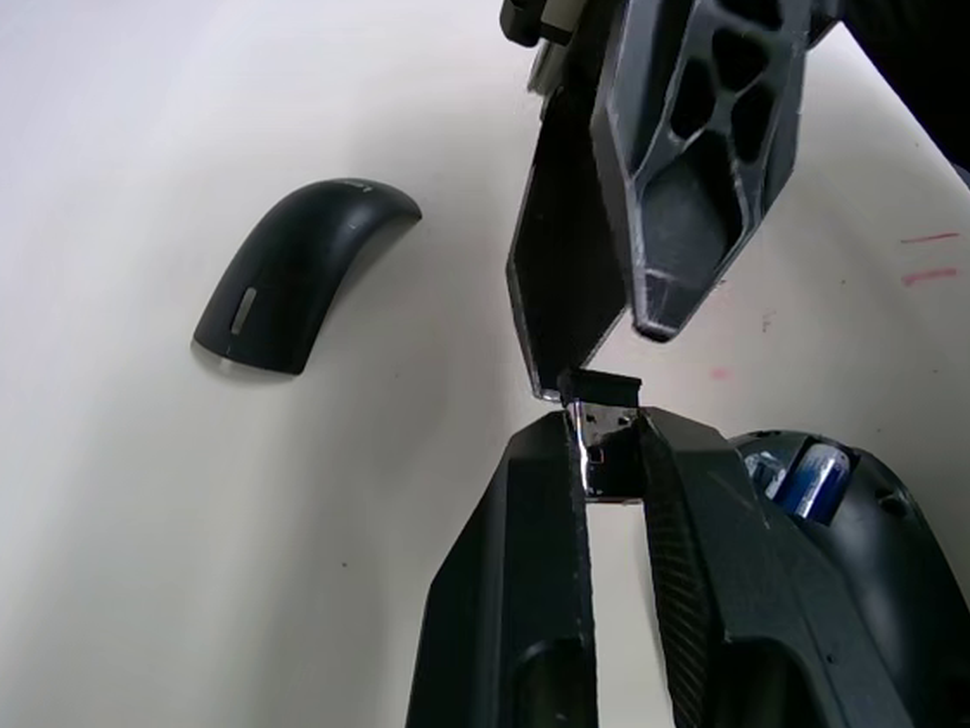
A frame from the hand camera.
If the camera swivels sideways, in which direction, right or left, is the blue battery at x=804, y=478 lost before it is ever centred?
Answer:
left
If the photo were flipped horizontally, which side would the mouse cover at x=305, y=268 be on, right or left?
Answer:
right
If an object sitting exactly at the photo's centre swapped places with the blue battery at x=804, y=478, which way would the blue battery at x=804, y=478 move, left or right?
Answer:
left
Suppose the mouse cover at x=305, y=268 gets nudged to the left in the picture; would it end up more centred?
Answer:
no
